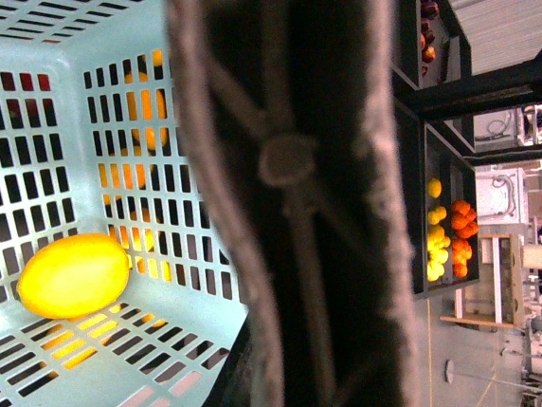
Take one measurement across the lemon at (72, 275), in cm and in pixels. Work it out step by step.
True size: about 6.3 cm
Opposite edges: (63, 238), (82, 314)
Size in pixels = sqrt((82 - 63)^2 + (314 - 238)^2) = 78 px
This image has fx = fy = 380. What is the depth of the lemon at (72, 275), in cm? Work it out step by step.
Depth = focal length * true size / size in pixels = 380 * 6.3 / 78 = 30.7 cm
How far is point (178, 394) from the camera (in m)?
0.239
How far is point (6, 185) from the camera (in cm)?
28.5
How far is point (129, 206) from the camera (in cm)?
32.3
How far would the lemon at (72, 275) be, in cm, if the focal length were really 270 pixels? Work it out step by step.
Depth = focal length * true size / size in pixels = 270 * 6.3 / 78 = 21.8 cm
